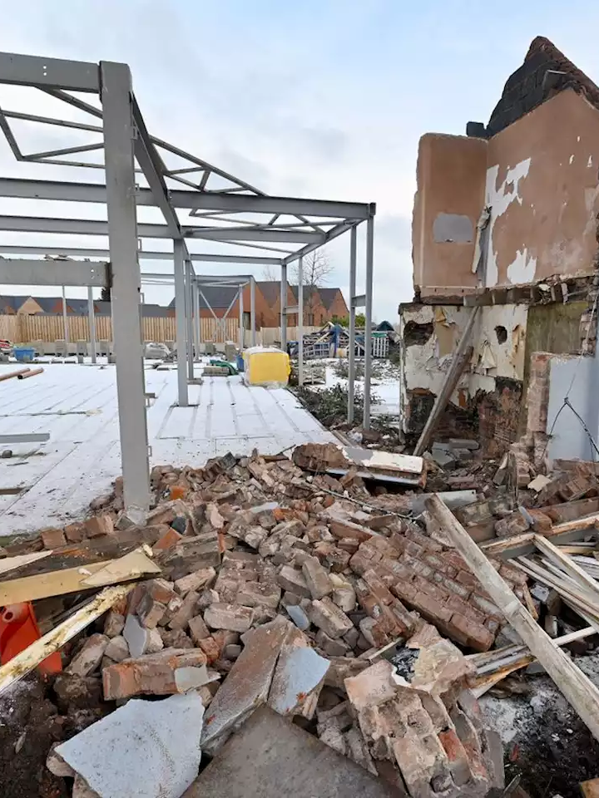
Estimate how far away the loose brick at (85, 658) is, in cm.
241.2
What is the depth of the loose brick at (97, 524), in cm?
334.6
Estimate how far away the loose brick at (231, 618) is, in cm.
264.3
